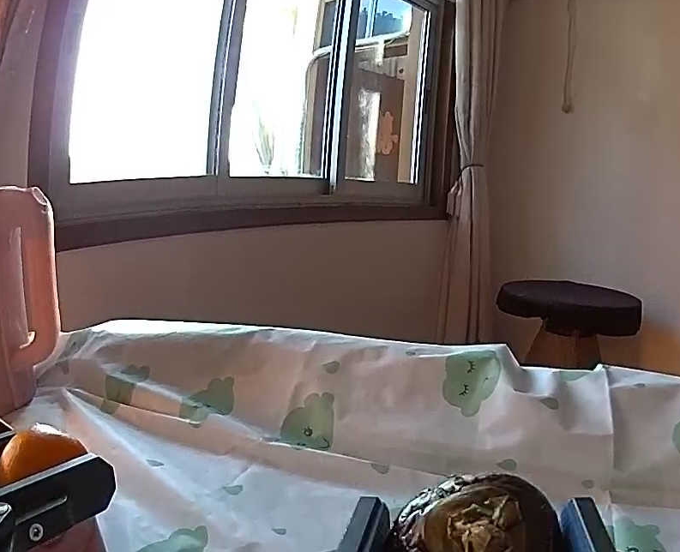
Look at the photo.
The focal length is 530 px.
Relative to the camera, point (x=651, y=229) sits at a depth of 6.8 feet.
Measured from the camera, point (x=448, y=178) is 7.8 feet away.
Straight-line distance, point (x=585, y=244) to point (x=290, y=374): 7.2 feet.
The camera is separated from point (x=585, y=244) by 7.4 feet.
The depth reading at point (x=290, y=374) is 1.4 feet.
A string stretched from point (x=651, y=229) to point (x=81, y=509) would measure 8.0 feet.
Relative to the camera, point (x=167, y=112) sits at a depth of 4.8 feet.
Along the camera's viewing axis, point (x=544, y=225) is 7.8 feet out.
